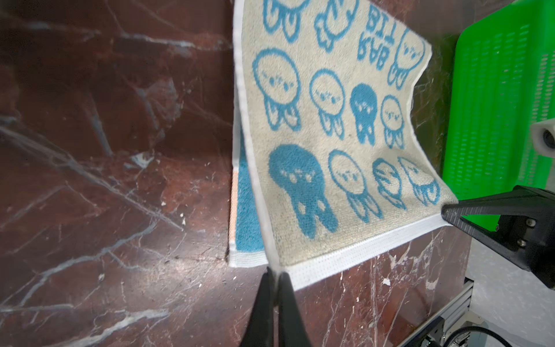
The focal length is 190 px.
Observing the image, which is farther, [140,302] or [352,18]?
[352,18]

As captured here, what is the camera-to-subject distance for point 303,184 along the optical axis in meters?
0.145

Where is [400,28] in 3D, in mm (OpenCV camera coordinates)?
(154, -167, 241)

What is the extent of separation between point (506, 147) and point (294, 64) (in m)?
0.337

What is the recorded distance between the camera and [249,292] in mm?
194

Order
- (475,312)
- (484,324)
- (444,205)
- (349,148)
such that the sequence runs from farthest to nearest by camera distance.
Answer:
(475,312) > (484,324) > (444,205) > (349,148)

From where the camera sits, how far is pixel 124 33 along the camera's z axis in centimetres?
12.1

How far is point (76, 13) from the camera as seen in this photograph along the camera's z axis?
0.110m

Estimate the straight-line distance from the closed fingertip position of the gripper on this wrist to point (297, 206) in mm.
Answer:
50

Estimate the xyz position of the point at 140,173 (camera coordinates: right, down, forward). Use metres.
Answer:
(-0.095, 0.000, 0.135)

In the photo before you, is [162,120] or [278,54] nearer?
[162,120]

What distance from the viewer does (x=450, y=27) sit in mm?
315

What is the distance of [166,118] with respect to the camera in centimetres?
13.9

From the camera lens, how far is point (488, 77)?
289mm

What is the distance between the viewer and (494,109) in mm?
287

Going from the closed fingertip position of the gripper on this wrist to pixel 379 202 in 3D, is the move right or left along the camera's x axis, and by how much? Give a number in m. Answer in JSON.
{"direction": "right", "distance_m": 0.093}

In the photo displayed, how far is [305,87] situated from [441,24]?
0.961ft

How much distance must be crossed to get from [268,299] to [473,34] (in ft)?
1.491

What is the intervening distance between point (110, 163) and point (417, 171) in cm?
29.0

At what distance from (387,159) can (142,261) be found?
248mm

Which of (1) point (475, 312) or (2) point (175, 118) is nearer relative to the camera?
(2) point (175, 118)

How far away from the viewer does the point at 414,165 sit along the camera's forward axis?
23.3 centimetres

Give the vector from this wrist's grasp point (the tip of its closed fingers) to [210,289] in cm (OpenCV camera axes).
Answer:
(-5.8, 4.6, 7.9)

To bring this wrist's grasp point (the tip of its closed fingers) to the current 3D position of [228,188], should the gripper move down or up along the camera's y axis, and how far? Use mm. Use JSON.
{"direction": "up", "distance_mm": 38}

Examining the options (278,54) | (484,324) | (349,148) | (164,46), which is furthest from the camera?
(484,324)

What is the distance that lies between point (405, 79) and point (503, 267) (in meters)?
0.623

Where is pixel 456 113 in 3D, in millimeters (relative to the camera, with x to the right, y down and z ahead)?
(308, -94, 332)
